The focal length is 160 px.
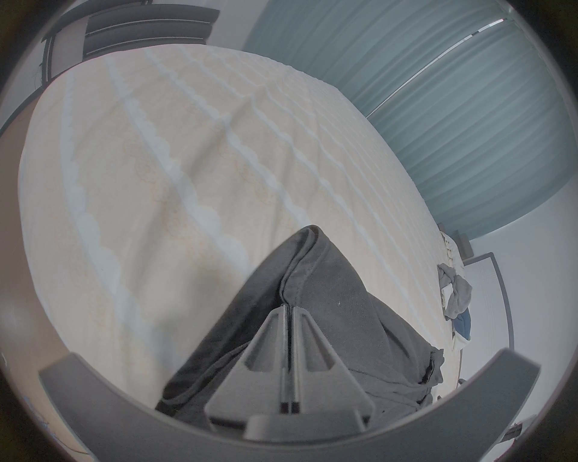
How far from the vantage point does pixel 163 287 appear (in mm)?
75

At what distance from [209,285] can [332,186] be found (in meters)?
0.194

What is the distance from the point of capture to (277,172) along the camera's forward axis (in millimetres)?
162

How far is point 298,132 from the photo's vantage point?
0.224 meters

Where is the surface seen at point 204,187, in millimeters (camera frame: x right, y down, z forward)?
(-66, -35, 112)

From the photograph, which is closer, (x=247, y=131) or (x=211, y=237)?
(x=211, y=237)

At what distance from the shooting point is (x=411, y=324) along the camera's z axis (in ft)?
0.706

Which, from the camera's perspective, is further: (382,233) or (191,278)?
(382,233)

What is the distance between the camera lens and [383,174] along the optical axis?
41.9 cm

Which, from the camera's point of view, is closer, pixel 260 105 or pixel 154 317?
pixel 154 317

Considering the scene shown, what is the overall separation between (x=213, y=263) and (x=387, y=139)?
5.526ft

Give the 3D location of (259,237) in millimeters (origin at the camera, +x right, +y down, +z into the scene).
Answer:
(-23, 5, 124)

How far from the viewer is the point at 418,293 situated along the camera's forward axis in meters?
0.274

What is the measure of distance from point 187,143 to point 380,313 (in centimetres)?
29.4

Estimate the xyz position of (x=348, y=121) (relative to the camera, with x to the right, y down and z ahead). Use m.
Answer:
(0.214, -0.392, 0.463)

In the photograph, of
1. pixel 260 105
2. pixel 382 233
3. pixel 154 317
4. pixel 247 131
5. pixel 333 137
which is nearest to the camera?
pixel 154 317

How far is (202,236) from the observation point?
99mm

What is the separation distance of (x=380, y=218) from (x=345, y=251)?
0.157 m

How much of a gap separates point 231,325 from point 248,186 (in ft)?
0.364

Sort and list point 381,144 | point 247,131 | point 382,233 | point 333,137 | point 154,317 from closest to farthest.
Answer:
1. point 154,317
2. point 247,131
3. point 382,233
4. point 333,137
5. point 381,144

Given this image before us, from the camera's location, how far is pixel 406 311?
0.718 ft

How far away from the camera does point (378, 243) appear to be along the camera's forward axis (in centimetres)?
23.0

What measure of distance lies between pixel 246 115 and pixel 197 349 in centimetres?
24.3
